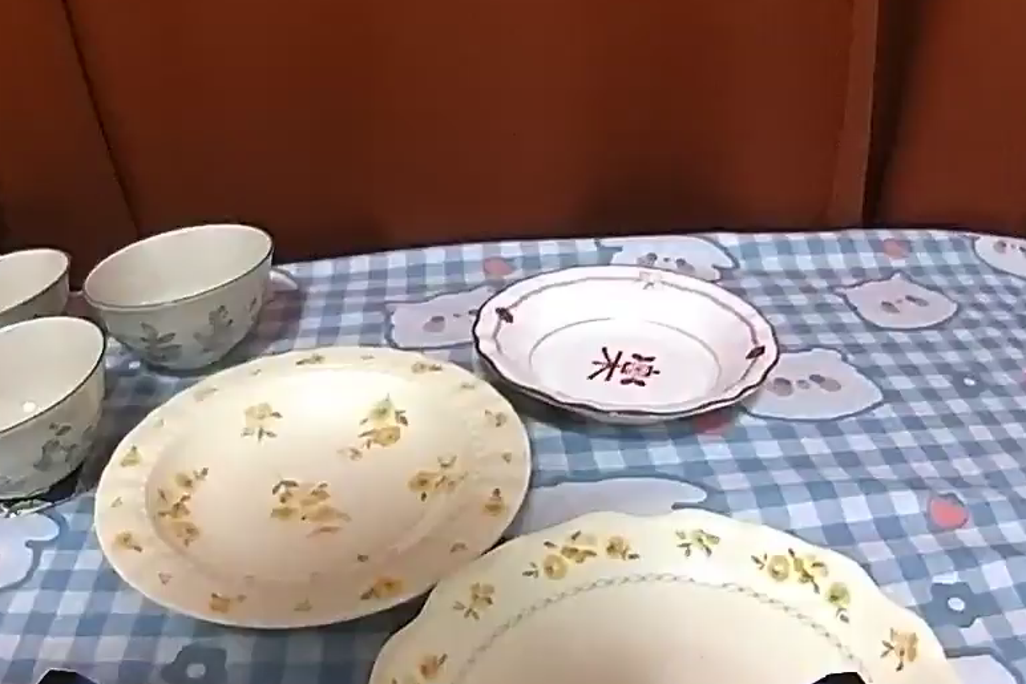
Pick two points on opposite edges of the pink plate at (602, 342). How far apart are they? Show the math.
Actual size ~ 17.5 cm
Edge pixels: (476, 343), (776, 343)
Apparent size = 776 - 476 = 300 px
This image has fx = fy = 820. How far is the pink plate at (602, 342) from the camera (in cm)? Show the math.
Depth = focal length * actual size / apparent size = 820 * 17.5 / 300 = 47.8 cm
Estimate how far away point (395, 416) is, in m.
0.432
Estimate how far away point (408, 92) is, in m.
0.565
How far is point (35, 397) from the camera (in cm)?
43.0
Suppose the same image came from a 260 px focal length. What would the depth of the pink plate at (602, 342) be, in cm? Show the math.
Depth = focal length * actual size / apparent size = 260 * 17.5 / 300 = 15.2 cm
